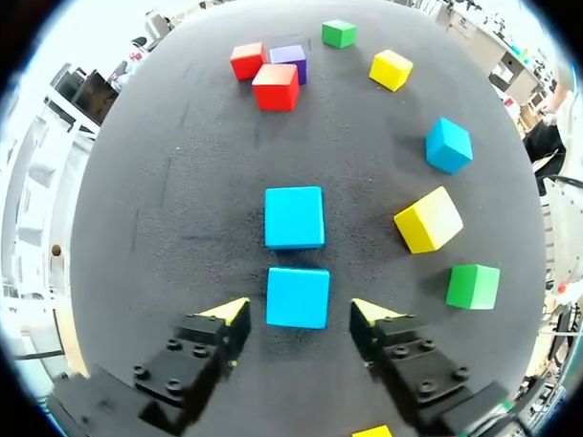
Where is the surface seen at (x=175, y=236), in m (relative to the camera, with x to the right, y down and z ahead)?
(-0.090, 0.013, 0.138)

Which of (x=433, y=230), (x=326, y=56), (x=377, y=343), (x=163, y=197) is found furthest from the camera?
(x=326, y=56)

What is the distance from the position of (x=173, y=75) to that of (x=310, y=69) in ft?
0.64

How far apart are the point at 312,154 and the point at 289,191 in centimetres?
5.2

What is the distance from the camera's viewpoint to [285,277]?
0.10 meters

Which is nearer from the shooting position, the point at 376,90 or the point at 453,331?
the point at 453,331

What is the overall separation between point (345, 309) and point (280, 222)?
0.07 metres

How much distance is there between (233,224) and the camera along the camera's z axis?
13.6 cm

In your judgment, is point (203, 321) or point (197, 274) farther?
point (197, 274)

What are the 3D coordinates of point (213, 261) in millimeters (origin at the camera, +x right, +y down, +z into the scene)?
(-54, 30, 131)

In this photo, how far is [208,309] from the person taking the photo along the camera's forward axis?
123 mm

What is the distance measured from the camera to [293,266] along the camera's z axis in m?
0.13

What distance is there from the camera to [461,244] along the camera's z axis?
11.6cm

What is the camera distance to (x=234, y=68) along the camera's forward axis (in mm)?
152

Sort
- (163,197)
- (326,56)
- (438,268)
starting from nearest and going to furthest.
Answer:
(438,268) → (163,197) → (326,56)

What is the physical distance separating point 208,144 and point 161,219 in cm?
7.4

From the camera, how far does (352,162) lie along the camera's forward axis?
0.14 meters

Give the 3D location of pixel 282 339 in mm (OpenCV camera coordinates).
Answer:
(-6, 79, 115)

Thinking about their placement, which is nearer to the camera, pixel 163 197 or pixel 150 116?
pixel 163 197

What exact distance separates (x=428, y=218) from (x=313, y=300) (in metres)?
0.08

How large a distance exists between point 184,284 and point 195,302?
1.6 cm

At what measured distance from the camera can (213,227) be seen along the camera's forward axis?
0.14m

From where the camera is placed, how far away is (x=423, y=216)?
96 mm
